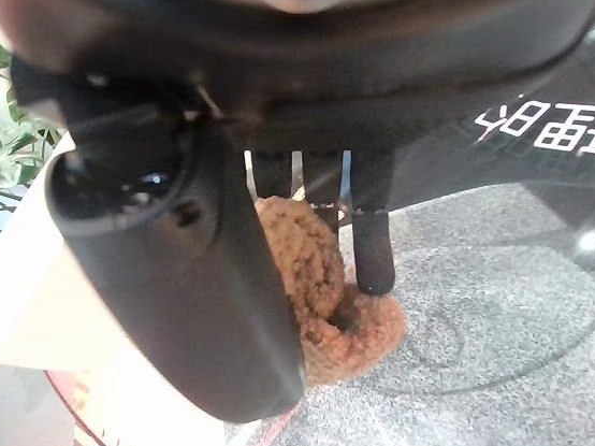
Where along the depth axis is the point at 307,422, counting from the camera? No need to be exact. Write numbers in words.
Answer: Four hundred ninety-one millimetres.
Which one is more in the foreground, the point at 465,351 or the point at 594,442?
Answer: The point at 594,442.
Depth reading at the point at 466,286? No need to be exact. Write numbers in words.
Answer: Four hundred sixty-six millimetres.
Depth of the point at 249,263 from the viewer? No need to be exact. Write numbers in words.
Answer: Sixty-five millimetres.
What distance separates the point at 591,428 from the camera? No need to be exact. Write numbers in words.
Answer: Three hundred twenty-one millimetres.
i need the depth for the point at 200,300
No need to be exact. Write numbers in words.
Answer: Sixty millimetres.
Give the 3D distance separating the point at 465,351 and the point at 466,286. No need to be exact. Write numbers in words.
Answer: Ninety-three millimetres.
